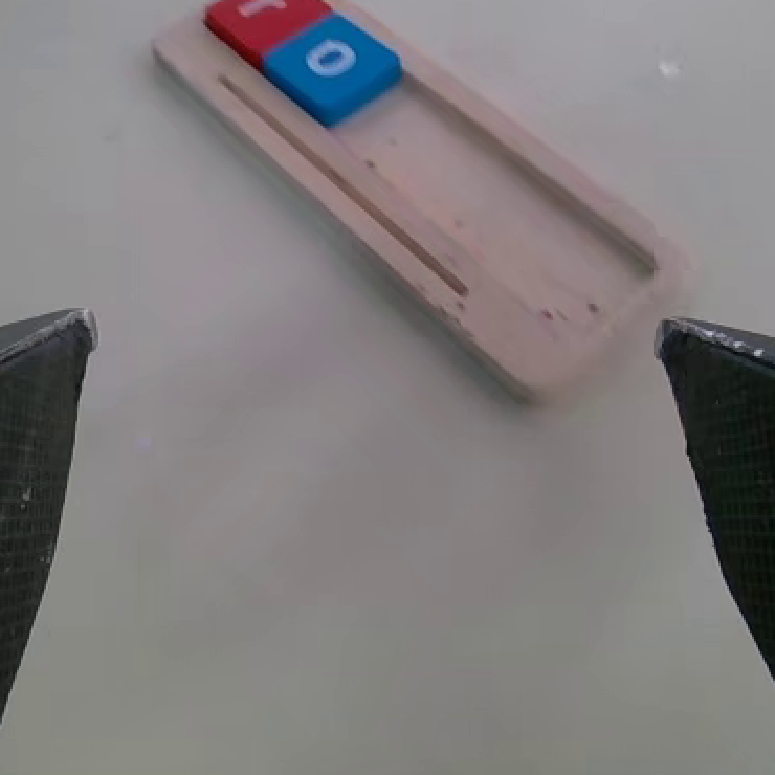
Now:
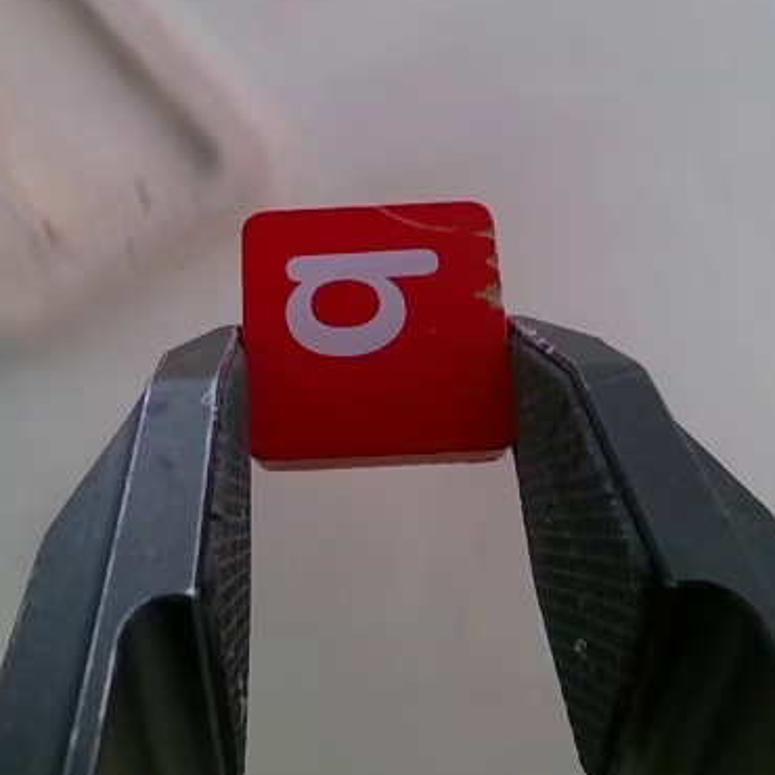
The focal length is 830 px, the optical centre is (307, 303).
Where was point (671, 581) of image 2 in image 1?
on the gripper
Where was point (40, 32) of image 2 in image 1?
[484, 179]
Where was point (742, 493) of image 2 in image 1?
on the gripper
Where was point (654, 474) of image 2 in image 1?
on the gripper
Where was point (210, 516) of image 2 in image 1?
on the gripper
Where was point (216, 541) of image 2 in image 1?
on the gripper
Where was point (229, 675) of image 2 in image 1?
on the gripper
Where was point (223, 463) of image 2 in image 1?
on the gripper
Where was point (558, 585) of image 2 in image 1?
on the gripper
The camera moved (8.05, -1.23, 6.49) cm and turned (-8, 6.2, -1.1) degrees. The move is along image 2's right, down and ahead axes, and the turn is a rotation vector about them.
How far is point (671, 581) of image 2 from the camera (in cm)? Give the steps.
Same point in image 1: it moves with the camera, so can't triangulate
Depth by eye ≈ 5.8 cm
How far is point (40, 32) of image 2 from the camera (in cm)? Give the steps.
Same point in image 1: (484, 179)
Lens distortion: small
Without the rotation = (484, 179) rotated by (8, -6.2, 1.1) degrees = (399, 63)
Shift in x = 399 - 40 = 359 px
Pixels from centre = 399 - 307 = 92 px
Depth = (focal length × move right - pixels from centre × move ahead) / shift = (830 × 8.05 - 92 × 6.49) / 359 = (6681.5 - 597.08) / 359 = 6084.42 / 359 = 16.9 cm
